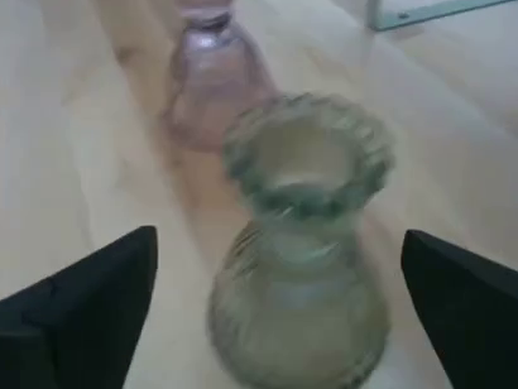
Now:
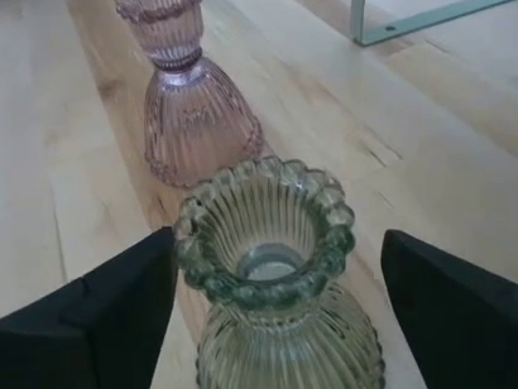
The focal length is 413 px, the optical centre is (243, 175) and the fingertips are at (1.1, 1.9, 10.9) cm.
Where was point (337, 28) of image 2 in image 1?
[353, 13]
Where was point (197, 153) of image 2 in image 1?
[217, 119]
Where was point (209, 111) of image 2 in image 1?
[232, 78]
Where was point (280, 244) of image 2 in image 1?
[317, 182]
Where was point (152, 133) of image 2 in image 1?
[174, 93]
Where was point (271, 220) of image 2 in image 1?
[308, 155]
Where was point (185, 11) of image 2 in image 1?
out of view
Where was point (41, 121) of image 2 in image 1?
[56, 79]
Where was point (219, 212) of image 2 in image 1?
[262, 141]
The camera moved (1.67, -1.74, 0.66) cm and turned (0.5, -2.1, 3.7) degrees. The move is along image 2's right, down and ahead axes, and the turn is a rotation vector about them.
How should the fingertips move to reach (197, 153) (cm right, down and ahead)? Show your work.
In image 1: (217, 119)
Lens distortion: small
With the camera's turn undone = (217, 119) rotated by (-0.5, 2.1, -3.7) degrees = (229, 124)
Shift in x = 229 - 197 = 32 px
Pixels from centre = 229 - 243 = -14 px
Depth = (focal length * move right - pixels from centre * move ahead) / shift = (413 * 1.67 - (-14) * 0.66) / 32 = (689.71 - (-9.24)) / 32 = 698.95 / 32 = 21.8 cm
Right of the camera = (x - centre x) * depth / focal length = (197 - 243) * 21.8 / 413 = -2.4 cm
Down from the camera = (y - centre y) * depth / focal length = (153 - 175) * 21.8 / 413 = -1.2 cm
Offset = (right, down, depth) - fingertips = (-2.4, -1.2, 21.8) - (1.1, 1.9, 10.9) = (-3.5, -3.1, 10.9) cm
Would closing now pinch that exact spot? no
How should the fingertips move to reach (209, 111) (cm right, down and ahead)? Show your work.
In image 1: (232, 78)
Lens distortion: small
With the camera's turn undone = (232, 78) rotated by (-0.5, 2.1, -3.7) degrees = (241, 82)
Shift in x = 241 - 209 = 32 px
Pixels from centre = 241 - 243 = -2 px
Depth = (focal length * move right - pixels from centre * move ahead) / shift = (413 * 1.67 - (-2) * 0.66) / 32 = (689.71 - (-1.32)) / 32 = 691.03 / 32 = 21.6 cm
Right of the camera = (x - centre x) * depth / focal length = (209 - 243) * 21.6 / 413 = -1.8 cm
Down from the camera = (y - centre y) * depth / focal length = (111 - 175) * 21.6 / 413 = -3.3 cm
Offset = (right, down, depth) - fingertips = (-1.8, -3.3, 21.6) - (1.1, 1.9, 10.9) = (-2.9, -5.2, 10.7) cm
Would closing now pinch that exact spot? no
